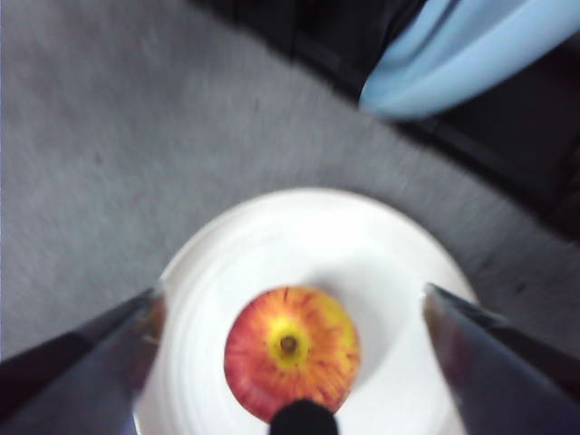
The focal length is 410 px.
Looking through the camera, the spot at (489, 368) is about 3.0 inches away.
The camera is separated from the spot at (237, 226) by 10.2 inches.
The z-distance from the camera to the spot at (55, 361) is 2.6 inches.
The spot at (429, 93) appears at a camera distance of 6.8 inches.
As far as I can tell, the spot at (535, 93) is 11.3 inches from the camera.
The spot at (262, 272) is at a depth of 10.5 inches.
